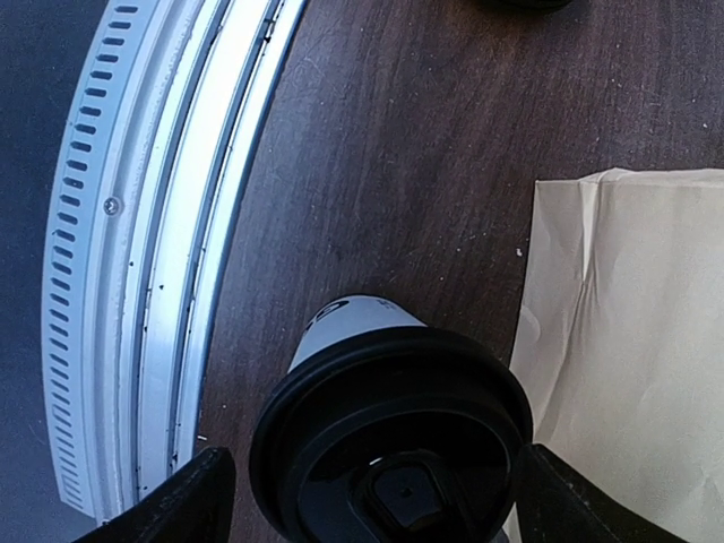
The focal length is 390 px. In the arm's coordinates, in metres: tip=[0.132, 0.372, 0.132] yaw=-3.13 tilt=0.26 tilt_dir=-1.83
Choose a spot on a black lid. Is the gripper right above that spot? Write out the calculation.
Black lid: pixel (390, 424)
Spot straight below the gripper: (373, 474)
Offset right in the picture ~ 0.004 m
Offset up in the picture ~ 0.016 m
Picture right, in the arm's axes = (cos(yaw), sin(yaw)) = (cos(-3.13), sin(-3.13)) = (-1.000, -0.012)
Picture up, in the arm's axes = (-sin(yaw), cos(yaw)) = (0.012, -1.000)
Move = offset right * picture right + offset up * picture up = 0.004 * (-1.000, -0.012) + 0.016 * (0.012, -1.000) = (-0.004, -0.016) m
Target = tip + move = (0.132, 0.372) + (-0.004, -0.016) = (0.128, 0.356) m
Length of the move = sqrt((-0.004)**2 + (-0.016)**2) = 0.016 m
Lined up (within 0.02 m)? 0.016 < 0.02, so yes
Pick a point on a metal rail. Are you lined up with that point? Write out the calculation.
Metal rail: pixel (148, 226)
Spot straight below the gripper: (373, 474)
Offset right in the picture ~ -0.116 m
Offset up in the picture ~ 0.064 m
Picture right, in the arm's axes = (cos(yaw), sin(yaw)) = (cos(-3.13), sin(-3.13)) = (-1.000, -0.012)
Picture up, in the arm's axes = (-sin(yaw), cos(yaw)) = (0.012, -1.000)
Move = offset right * picture right + offset up * picture up = -0.116 * (-1.000, -0.012) + 0.064 * (0.012, -1.000) = (0.117, -0.063) m
Target = tip + move = (0.132, 0.372) + (0.117, -0.063) = (0.249, 0.309) m
Length of the move = sqrt(0.117**2 + (-0.063)**2) = 0.133 m
Lined up (within 0.02 m)? 0.133 >= 0.02, so no
